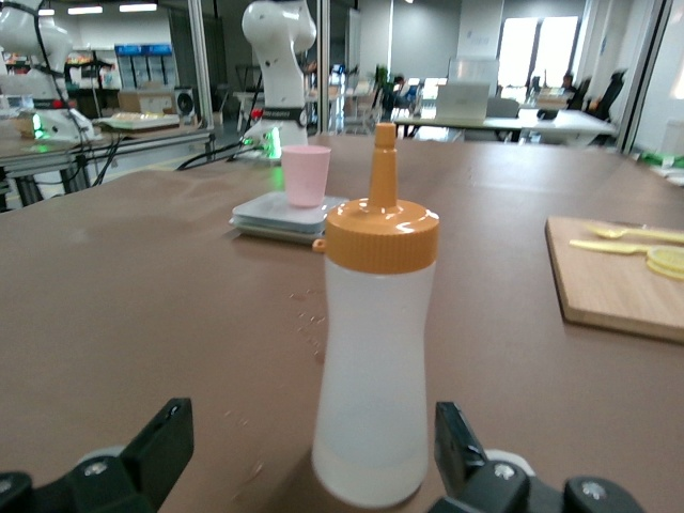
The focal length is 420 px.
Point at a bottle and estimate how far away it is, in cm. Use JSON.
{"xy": [369, 456], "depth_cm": 22.1}
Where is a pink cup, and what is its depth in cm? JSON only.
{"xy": [305, 162], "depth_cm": 59.7}
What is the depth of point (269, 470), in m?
0.251
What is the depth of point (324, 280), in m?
0.492
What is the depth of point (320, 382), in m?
0.326
